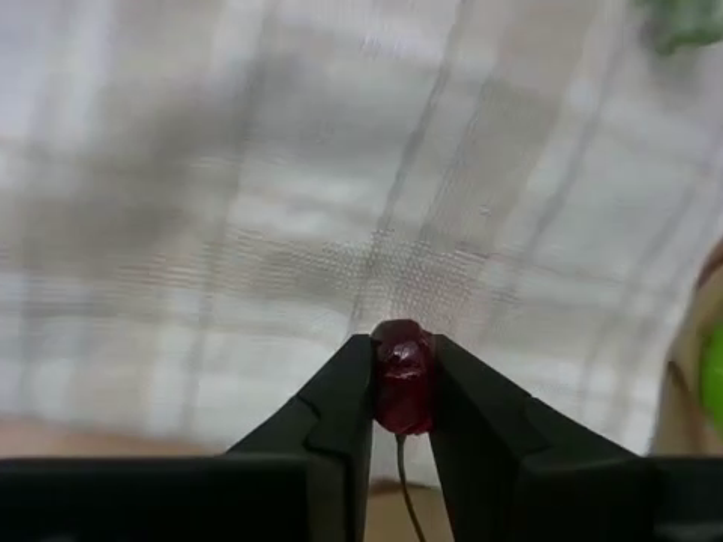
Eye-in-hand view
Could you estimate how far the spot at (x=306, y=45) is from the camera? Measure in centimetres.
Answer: Approx. 10.4 cm
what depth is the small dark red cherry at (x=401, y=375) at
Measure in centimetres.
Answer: Approx. 9.1 cm
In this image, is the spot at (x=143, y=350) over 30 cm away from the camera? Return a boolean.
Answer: False
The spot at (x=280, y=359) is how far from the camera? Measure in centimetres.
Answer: Approx. 13.0 cm
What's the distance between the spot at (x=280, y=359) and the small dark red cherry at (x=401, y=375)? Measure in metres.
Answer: Approx. 0.049 m
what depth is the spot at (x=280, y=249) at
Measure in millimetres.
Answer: Approx. 120 mm
